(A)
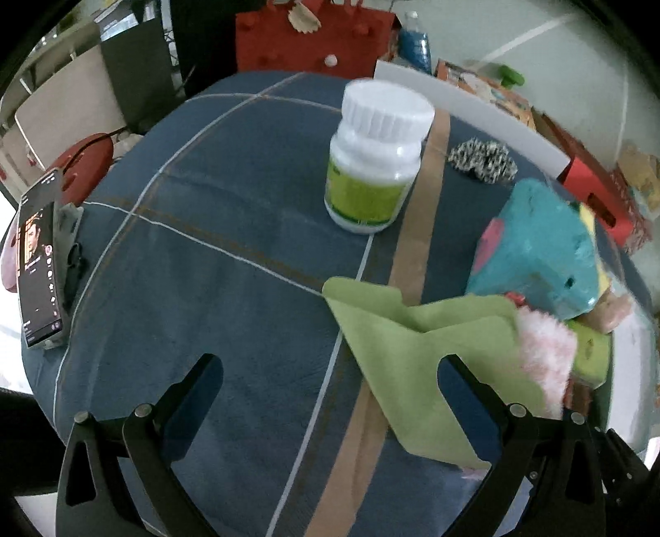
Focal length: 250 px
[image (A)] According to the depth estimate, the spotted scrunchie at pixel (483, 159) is 20.9 centimetres from the camera.
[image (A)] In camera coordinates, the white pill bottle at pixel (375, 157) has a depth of 12.2 centimetres.
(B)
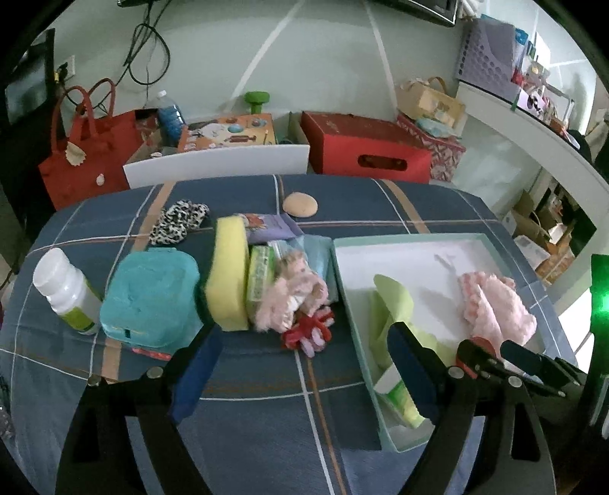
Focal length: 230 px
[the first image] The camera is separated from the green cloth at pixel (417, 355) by 12.1 centimetres.
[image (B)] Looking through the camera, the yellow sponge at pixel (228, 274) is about 17.6 centimetres away.
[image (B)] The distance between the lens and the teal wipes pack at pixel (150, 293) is 13.9 centimetres.
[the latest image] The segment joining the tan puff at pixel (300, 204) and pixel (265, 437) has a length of 29.3 centimetres.
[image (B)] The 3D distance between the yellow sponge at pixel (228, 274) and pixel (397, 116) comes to 80.3 centimetres.
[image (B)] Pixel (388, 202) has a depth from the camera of 38.7 centimetres.
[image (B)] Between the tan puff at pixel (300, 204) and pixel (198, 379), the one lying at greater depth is the tan puff at pixel (300, 204).
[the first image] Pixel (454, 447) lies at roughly 10.0 centimetres from the camera.
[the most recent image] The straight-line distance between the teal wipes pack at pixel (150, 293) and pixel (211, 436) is 12.9 centimetres.
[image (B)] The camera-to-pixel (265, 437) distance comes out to 15.3 centimetres.
